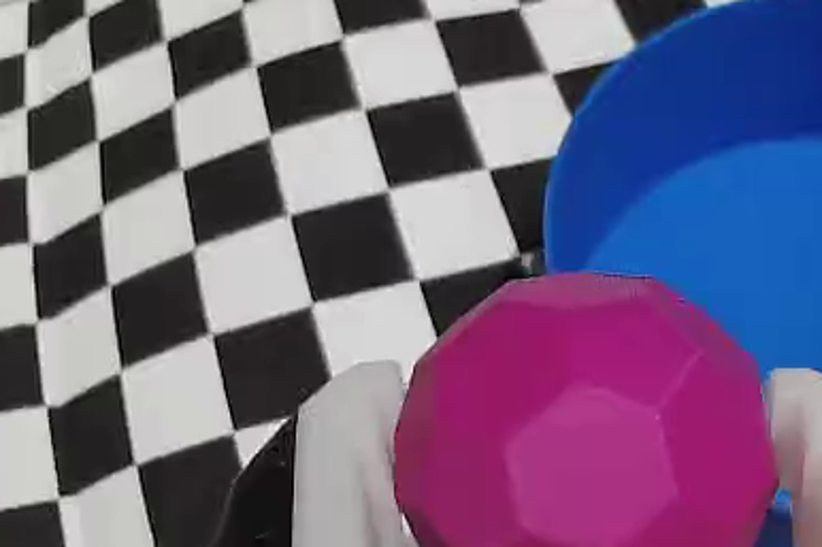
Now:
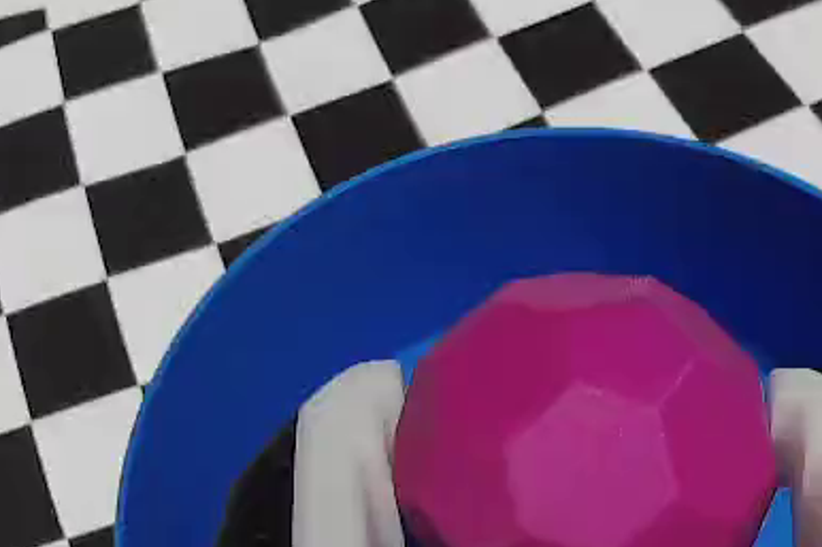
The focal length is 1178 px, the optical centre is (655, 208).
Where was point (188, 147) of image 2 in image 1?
[522, 2]
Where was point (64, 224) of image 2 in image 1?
[416, 47]
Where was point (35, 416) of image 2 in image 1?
[390, 185]
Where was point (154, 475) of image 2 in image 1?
[560, 192]
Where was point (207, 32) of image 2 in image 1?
out of view
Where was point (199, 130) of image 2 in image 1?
out of view
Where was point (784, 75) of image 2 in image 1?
out of view
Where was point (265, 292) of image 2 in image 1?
[641, 82]
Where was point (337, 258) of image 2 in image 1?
[689, 68]
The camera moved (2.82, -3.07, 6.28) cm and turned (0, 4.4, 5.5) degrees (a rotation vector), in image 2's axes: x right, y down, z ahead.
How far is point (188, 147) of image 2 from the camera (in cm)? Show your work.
Same point in image 1: (522, 2)
Lens distortion: too large to triangulate
Depth by eye ≈ 18.8 cm
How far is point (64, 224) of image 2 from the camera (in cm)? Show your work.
Same point in image 1: (416, 47)
Lens distortion: too large to triangulate
Depth by eye ≈ 17.5 cm
